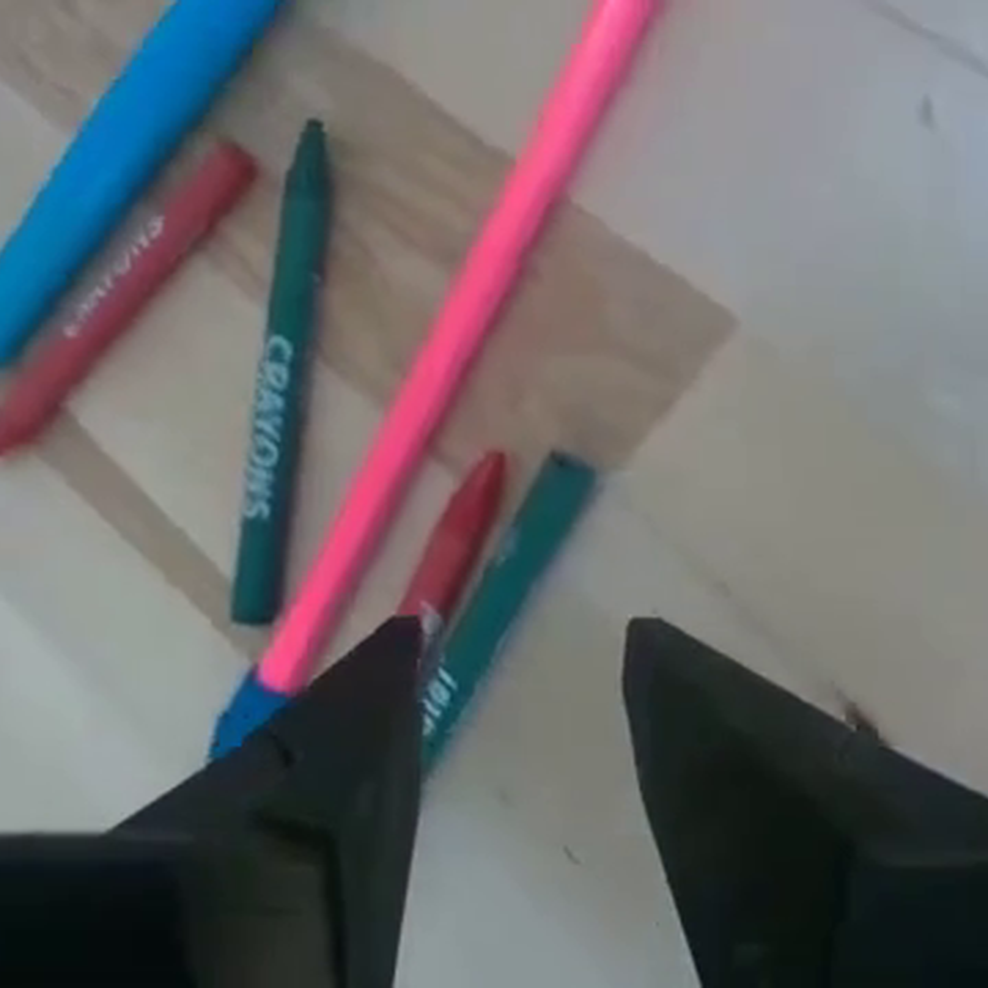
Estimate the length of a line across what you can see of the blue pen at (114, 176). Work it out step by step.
True size ~ 1.6 cm
Edge pixels: (70, 143), (140, 196)
Apparent size = sqrt((140 - 70)**2 + (196 - 143)**2) = 88 px
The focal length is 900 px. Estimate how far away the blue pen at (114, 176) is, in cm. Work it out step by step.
Distance from the camera = focal length * true size / apparent size = 900 * 1.6 / 88 = 16.4 cm
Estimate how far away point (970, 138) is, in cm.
11.5
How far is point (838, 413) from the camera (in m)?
0.123
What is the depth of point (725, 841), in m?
0.077
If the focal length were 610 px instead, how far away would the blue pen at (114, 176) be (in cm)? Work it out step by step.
Distance from the camera = focal length * true size / apparent size = 610 * 1.6 / 88 = 11.1 cm
